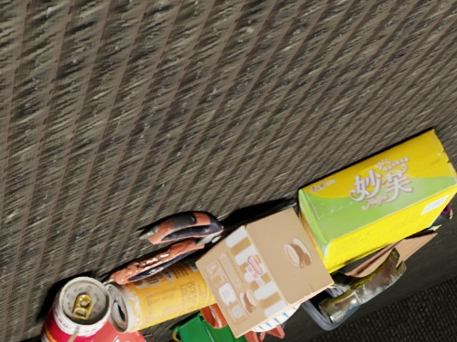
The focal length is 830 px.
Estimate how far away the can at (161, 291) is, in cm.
90.2
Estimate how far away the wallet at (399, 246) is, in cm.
117.9
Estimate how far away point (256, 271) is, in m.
0.821
